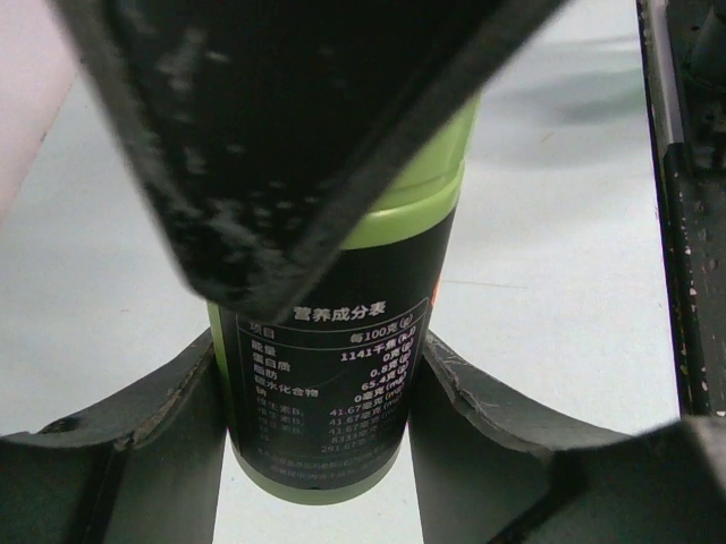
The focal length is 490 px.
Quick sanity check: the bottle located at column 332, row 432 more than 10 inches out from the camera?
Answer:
No.
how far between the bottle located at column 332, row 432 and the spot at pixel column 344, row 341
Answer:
1.1 inches.
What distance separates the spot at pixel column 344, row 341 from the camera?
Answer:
3.5 inches.
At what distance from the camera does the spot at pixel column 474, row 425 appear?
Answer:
3.0 inches.
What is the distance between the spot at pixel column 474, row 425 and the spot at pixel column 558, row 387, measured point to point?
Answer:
12.0 inches.
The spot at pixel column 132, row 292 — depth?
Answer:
18.8 inches.
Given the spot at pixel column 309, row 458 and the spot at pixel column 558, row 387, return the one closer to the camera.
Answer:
The spot at pixel column 309, row 458.
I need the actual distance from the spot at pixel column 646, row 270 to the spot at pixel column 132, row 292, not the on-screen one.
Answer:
17.9 inches.
